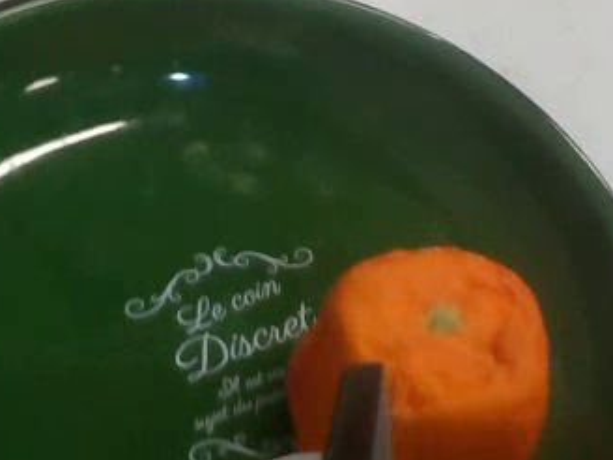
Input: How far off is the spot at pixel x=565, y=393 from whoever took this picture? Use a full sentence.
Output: The spot at pixel x=565, y=393 has a depth from the camera of 298 mm.
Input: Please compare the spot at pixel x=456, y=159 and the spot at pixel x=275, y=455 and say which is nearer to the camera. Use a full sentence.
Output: Of the spot at pixel x=456, y=159 and the spot at pixel x=275, y=455, the camera is closer to the spot at pixel x=275, y=455.
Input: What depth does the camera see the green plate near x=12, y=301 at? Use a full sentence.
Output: The depth of the green plate near x=12, y=301 is 297 mm.
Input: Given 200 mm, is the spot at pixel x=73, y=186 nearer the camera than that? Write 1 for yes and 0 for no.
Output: 0
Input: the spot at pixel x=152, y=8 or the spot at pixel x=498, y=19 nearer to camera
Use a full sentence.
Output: The nearer to the camera, of the spot at pixel x=152, y=8 and the spot at pixel x=498, y=19, is the spot at pixel x=152, y=8.
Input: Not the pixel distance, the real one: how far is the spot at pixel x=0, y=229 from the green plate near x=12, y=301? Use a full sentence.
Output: Measured point to point, the spot at pixel x=0, y=229 and the green plate near x=12, y=301 are 21 mm apart.
